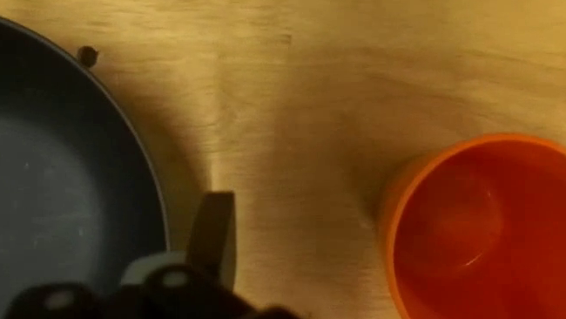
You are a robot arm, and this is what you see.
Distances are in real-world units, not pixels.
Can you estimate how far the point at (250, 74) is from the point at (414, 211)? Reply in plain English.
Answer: Around 96 millimeters, point to point.
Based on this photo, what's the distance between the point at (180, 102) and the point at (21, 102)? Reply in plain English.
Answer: The distance is about 67 millimeters.
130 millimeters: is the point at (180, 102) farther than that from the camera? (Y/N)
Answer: Y
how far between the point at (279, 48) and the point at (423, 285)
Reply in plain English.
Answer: About 122 millimeters apart.
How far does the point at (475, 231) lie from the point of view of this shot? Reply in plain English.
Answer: I'd say 288 millimeters.
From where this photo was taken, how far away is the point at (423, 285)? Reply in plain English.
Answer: It's roughly 279 millimeters from the lens.
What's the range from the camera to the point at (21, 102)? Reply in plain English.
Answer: It's about 273 millimeters away.
